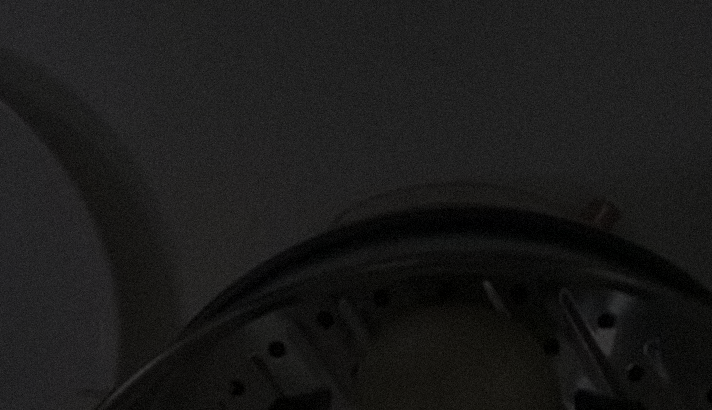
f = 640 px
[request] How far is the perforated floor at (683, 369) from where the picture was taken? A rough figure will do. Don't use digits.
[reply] twenty-five centimetres
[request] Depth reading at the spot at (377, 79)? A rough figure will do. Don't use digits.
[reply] thirty-seven centimetres
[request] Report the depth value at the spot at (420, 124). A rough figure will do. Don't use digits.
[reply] thirty-seven centimetres
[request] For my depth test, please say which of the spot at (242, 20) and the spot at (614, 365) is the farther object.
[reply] the spot at (242, 20)
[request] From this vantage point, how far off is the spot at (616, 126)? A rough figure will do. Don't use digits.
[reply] thirty-six centimetres
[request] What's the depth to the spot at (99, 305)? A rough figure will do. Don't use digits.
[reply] forty centimetres
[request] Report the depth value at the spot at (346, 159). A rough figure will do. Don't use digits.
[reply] thirty-eight centimetres
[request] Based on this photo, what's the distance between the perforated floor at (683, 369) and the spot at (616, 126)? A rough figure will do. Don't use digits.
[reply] sixteen centimetres
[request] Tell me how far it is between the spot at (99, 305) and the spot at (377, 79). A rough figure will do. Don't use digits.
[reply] twenty-one centimetres
